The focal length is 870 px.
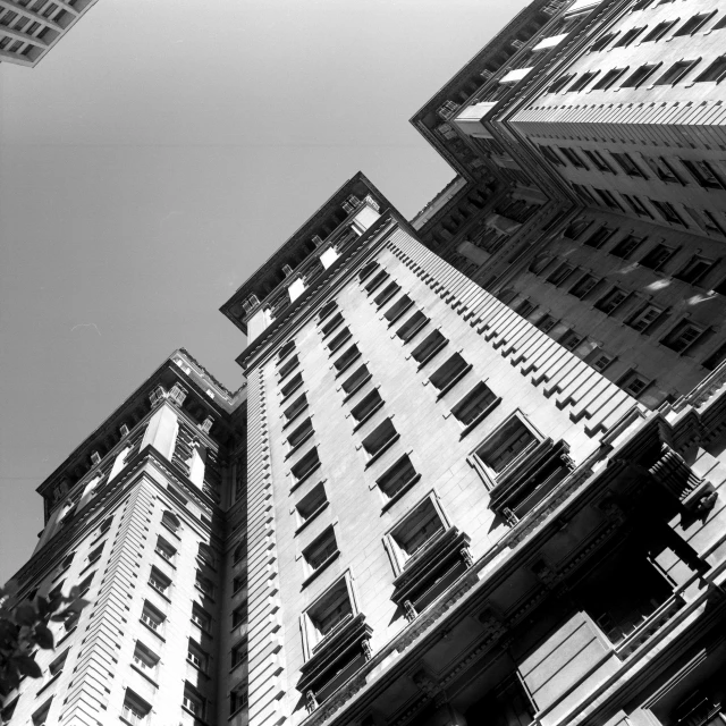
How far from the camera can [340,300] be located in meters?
56.3

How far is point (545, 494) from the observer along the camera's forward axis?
23.7 metres

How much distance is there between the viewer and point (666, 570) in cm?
1984

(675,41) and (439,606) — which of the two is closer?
(439,606)

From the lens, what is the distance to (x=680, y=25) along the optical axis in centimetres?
4378

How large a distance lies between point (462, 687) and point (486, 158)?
53.8 meters

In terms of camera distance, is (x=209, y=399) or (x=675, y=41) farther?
(x=209, y=399)

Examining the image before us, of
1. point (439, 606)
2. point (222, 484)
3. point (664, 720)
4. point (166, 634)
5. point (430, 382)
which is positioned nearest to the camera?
point (664, 720)

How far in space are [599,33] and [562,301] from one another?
20549mm

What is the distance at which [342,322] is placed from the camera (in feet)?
170

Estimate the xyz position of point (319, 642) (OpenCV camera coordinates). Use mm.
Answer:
(-1330, 8515, 26594)

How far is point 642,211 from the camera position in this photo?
4588 centimetres

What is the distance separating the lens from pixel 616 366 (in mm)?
36750

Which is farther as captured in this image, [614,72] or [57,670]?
[614,72]

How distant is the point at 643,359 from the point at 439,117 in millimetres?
45956

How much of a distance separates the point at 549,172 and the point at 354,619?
124 ft

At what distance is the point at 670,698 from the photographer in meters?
17.4

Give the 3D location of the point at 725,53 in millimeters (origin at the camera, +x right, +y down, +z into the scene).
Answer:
(15406, -13140, 37125)

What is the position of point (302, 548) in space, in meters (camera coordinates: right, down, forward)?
(-2.25, 6.88, 32.41)

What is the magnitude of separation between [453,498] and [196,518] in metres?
30.8

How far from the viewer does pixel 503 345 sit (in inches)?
1259

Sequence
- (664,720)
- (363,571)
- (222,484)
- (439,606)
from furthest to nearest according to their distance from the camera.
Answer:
(222,484) → (363,571) → (439,606) → (664,720)

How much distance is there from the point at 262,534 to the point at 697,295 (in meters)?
20.8
